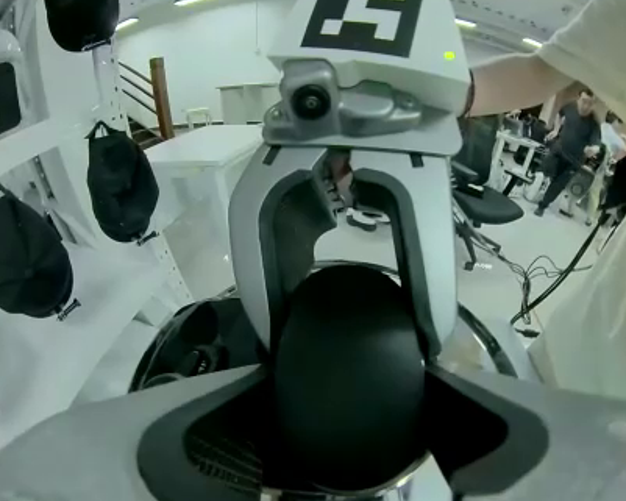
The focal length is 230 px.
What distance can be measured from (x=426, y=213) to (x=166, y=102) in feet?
13.33

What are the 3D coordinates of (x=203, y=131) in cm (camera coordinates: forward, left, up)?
(136.4, 70.3, 73.9)

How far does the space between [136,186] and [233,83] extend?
4.07 metres

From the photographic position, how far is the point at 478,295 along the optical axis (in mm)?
1240

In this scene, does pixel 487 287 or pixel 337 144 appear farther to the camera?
pixel 487 287

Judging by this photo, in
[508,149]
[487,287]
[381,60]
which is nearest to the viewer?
[381,60]

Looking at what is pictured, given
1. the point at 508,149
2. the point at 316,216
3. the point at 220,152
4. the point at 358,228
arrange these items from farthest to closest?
the point at 508,149
the point at 358,228
the point at 220,152
the point at 316,216

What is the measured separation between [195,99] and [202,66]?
566 mm

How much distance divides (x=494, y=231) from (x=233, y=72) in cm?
432.0

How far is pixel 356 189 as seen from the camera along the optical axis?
0.403 ft

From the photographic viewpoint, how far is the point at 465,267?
141.9 centimetres

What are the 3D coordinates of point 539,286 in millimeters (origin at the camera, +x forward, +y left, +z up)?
(1254, -1636, -272)

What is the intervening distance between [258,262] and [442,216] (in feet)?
0.29

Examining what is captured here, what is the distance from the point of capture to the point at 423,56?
0.249ft

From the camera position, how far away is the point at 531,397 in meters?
0.05

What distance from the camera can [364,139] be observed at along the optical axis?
0.11m

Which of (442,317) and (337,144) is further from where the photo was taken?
(337,144)

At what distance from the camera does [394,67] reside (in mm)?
82

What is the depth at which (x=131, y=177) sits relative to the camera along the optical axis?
40.6 centimetres

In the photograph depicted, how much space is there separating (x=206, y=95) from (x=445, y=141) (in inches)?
184.31

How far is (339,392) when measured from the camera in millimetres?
85

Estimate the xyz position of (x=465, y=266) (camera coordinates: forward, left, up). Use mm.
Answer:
(1419, -1049, -111)

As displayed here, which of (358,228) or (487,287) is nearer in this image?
(487,287)
